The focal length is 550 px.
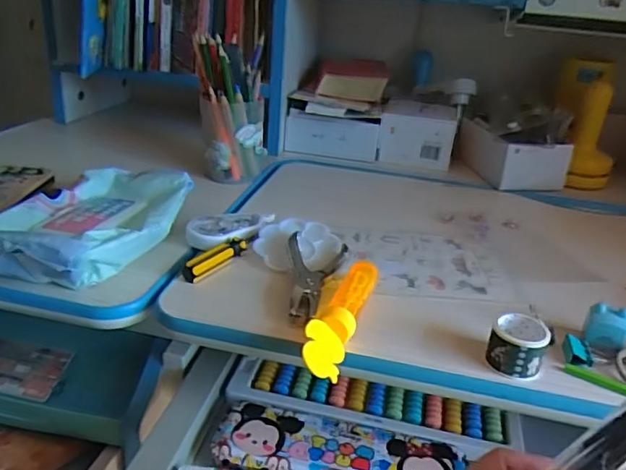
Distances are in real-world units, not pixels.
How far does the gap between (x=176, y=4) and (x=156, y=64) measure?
84 mm

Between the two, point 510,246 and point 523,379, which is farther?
point 510,246

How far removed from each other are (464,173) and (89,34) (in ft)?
1.722

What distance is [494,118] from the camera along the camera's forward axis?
29.33 inches

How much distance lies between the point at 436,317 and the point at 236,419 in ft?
0.607

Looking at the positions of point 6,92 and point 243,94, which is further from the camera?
point 6,92

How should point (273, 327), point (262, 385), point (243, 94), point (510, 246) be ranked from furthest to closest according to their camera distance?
point (243, 94) → point (510, 246) → point (262, 385) → point (273, 327)

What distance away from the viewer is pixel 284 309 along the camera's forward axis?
16.53 inches

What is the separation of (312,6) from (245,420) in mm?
655

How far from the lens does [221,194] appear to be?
2.181ft

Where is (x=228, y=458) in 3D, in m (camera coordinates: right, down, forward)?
(-0.065, 0.171, 0.422)

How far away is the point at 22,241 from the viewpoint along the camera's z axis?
1.325 ft

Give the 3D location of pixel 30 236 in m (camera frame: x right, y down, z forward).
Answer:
(-0.209, 0.001, 0.408)

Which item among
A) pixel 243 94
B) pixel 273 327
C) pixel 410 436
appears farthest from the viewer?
pixel 243 94

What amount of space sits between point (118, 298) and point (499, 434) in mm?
339

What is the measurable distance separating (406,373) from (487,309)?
0.328 feet

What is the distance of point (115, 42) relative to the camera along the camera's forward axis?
751 mm

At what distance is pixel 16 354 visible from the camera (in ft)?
1.692

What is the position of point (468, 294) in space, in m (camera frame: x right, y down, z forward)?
(0.131, 0.050, 0.463)

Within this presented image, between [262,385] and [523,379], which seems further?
[262,385]

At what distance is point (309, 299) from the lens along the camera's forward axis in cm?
42.2

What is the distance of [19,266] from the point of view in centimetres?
42.0

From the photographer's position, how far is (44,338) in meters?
0.525
